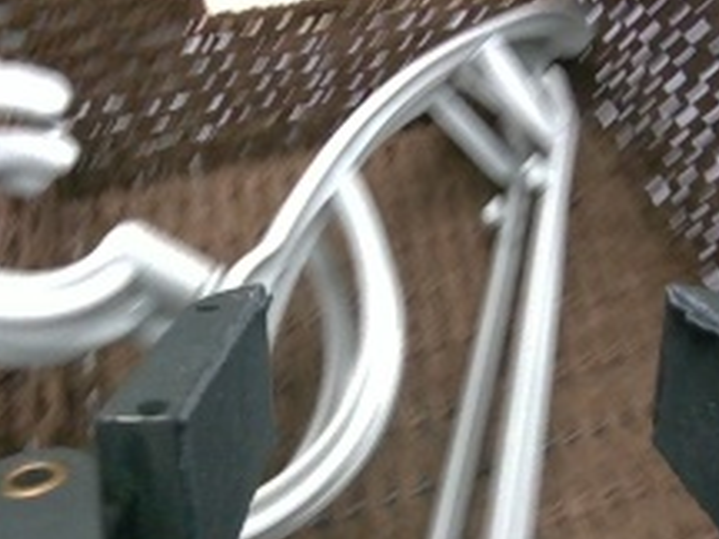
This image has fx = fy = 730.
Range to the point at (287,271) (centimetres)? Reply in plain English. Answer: The depth of the point at (287,271) is 24.6 centimetres.
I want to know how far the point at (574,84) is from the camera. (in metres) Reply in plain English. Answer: Seen from the camera, the point at (574,84) lies at a depth of 0.352 metres.
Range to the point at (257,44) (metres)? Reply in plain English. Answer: The distance from the camera to the point at (257,44) is 0.309 metres.
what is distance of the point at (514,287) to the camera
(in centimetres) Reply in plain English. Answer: Seen from the camera, the point at (514,287) lies at a depth of 29.1 centimetres.
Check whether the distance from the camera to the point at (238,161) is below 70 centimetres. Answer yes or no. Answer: Yes
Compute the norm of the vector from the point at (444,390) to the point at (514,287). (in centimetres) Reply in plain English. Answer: From the point at (444,390) to the point at (514,287) it is 5.4 centimetres.
